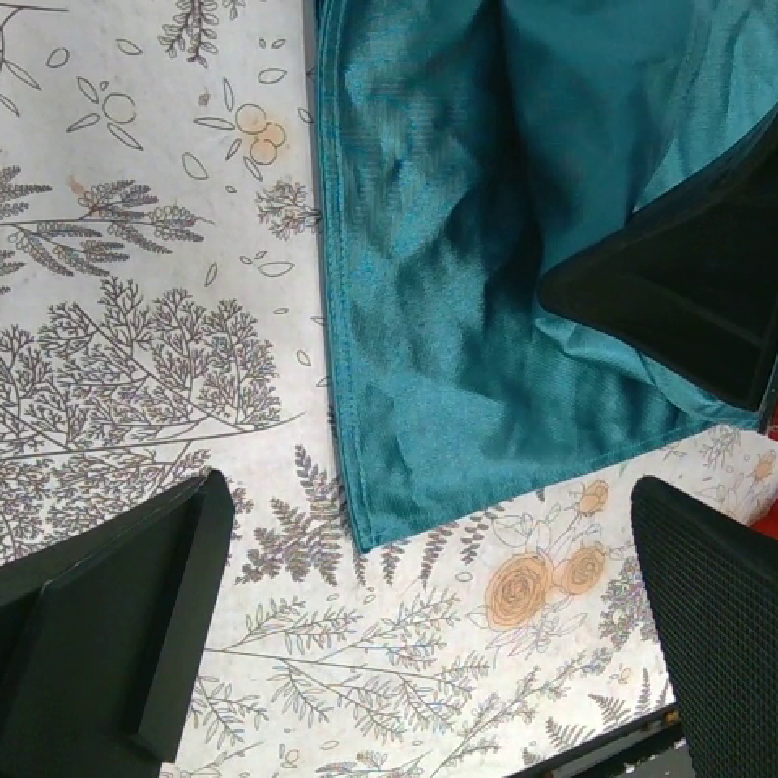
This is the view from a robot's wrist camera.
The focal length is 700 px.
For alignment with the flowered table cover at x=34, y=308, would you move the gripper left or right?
For the flowered table cover at x=34, y=308, it's left.
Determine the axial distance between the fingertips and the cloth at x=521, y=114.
About 147mm along the axis.
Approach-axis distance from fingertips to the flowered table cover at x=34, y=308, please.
About 60mm.
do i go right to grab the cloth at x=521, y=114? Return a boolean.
True
